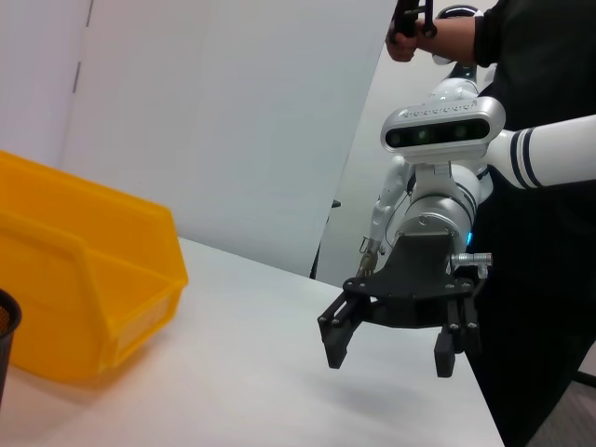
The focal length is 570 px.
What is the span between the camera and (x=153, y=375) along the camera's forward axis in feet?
1.546

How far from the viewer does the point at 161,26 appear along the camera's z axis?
2.599 ft

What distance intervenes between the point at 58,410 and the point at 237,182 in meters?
0.494

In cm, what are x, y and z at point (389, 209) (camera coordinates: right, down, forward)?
(42.7, -6.8, 246.1)

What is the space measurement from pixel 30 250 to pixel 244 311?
0.965ft

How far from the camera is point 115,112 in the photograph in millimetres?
822

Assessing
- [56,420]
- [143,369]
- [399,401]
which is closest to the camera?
[56,420]

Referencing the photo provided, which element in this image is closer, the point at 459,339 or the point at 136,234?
the point at 459,339

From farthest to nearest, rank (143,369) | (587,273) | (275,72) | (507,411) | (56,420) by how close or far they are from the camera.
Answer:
(507,411) > (587,273) > (275,72) > (143,369) > (56,420)

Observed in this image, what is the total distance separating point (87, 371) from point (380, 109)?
229.2cm

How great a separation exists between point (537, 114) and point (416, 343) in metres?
0.464

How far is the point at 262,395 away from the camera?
19.35 inches

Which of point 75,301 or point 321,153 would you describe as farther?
point 321,153

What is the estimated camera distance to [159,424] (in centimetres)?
41.5

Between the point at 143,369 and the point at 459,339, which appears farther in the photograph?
the point at 143,369

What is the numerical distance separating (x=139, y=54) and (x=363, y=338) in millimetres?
496

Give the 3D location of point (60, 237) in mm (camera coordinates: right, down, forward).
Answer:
(-154, 8, 383)

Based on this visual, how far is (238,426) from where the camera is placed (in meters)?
0.439

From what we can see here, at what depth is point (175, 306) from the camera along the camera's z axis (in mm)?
515

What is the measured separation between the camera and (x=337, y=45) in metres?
0.795

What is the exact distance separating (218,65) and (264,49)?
68 mm

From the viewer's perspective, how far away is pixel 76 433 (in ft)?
1.250

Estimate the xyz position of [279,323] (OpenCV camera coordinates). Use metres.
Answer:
(-0.013, 0.111, 0.643)
